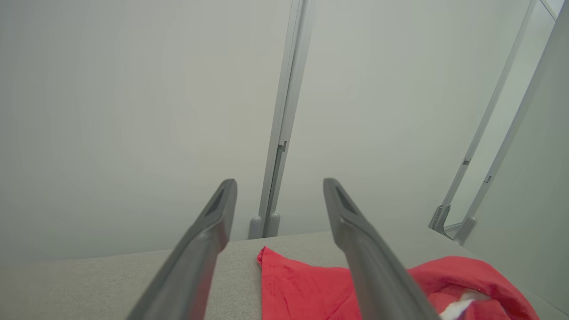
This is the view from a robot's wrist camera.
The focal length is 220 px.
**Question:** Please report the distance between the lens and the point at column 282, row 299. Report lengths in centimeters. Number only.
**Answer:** 28.6

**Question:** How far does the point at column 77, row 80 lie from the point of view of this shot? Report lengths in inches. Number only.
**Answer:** 16.4

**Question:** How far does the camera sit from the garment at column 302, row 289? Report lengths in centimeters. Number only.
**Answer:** 30.2

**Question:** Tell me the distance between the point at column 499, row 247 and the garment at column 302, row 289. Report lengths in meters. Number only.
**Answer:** 1.067

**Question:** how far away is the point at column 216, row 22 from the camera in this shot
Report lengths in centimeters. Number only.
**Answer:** 48.2

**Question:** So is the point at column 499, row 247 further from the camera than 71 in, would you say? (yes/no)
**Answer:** No

